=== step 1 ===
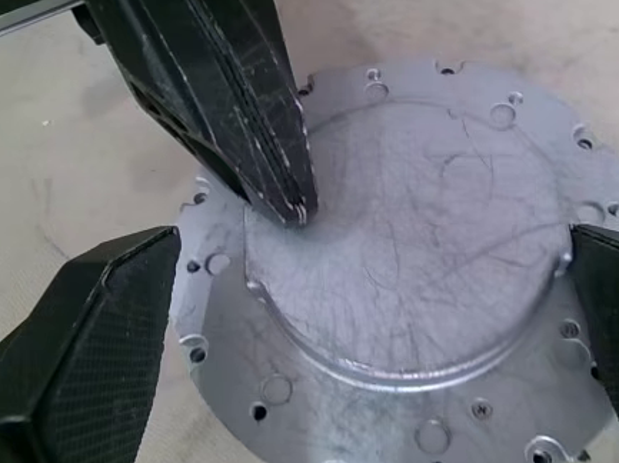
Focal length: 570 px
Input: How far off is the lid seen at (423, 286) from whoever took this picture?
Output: 10 centimetres
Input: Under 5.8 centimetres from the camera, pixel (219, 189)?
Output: no
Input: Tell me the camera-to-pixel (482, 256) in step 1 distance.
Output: 10 centimetres
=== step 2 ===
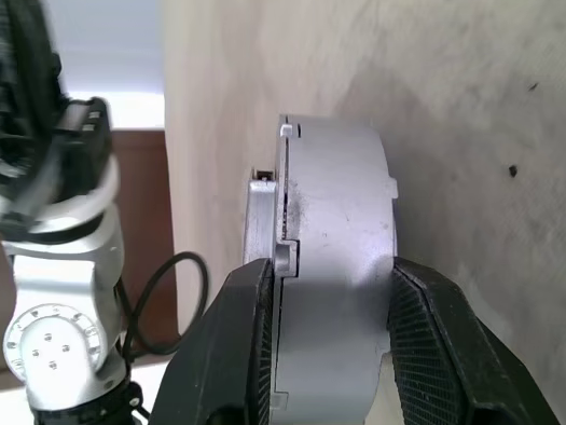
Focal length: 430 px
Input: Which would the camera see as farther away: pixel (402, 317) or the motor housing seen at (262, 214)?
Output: the motor housing seen at (262, 214)
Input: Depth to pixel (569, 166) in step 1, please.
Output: 11 centimetres
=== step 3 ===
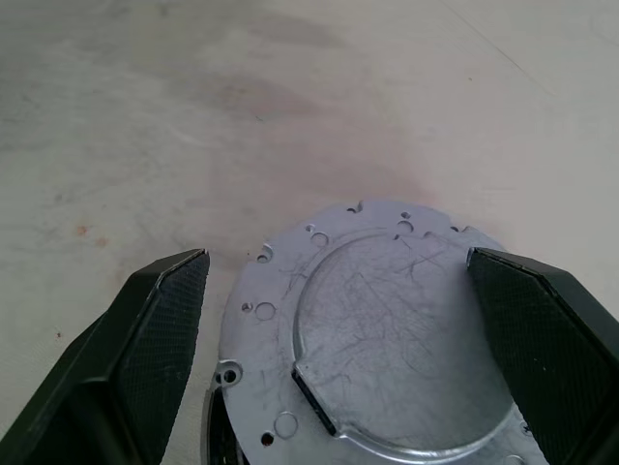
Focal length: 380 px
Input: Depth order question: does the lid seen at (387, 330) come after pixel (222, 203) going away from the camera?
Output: no
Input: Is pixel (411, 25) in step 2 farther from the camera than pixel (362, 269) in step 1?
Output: yes
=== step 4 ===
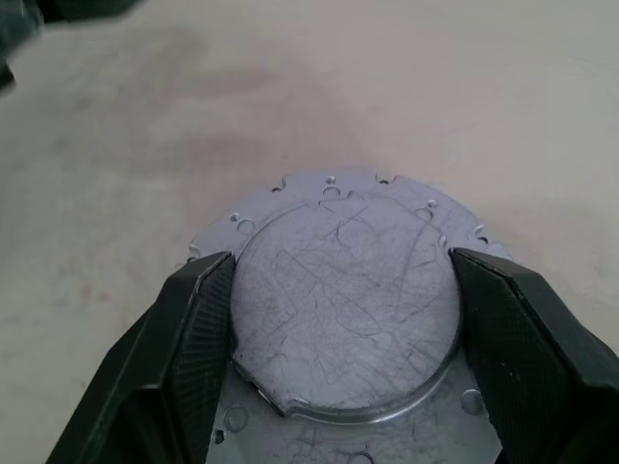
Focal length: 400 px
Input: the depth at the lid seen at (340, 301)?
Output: 9 centimetres
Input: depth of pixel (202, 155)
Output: 21 centimetres
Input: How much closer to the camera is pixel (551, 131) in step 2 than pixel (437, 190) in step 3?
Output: 8 centimetres
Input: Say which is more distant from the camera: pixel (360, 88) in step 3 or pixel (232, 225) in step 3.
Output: pixel (360, 88) in step 3
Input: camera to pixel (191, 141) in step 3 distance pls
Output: 18 centimetres
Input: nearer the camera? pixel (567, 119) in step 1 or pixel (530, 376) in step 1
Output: pixel (530, 376) in step 1
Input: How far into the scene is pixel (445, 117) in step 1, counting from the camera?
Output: 11 centimetres
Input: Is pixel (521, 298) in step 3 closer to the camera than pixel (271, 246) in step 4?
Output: yes
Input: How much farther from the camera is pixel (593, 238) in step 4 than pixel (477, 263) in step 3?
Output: 4 centimetres
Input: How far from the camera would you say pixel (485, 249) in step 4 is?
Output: 10 centimetres
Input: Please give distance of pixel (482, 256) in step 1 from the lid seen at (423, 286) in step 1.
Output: 1 centimetre
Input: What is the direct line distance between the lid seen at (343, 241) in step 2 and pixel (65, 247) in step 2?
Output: 18 centimetres
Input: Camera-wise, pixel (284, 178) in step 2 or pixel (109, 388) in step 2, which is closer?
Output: pixel (284, 178) in step 2
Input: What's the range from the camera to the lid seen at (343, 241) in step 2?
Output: 9 centimetres
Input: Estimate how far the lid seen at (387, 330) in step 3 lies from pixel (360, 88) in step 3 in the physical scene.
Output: 15 centimetres
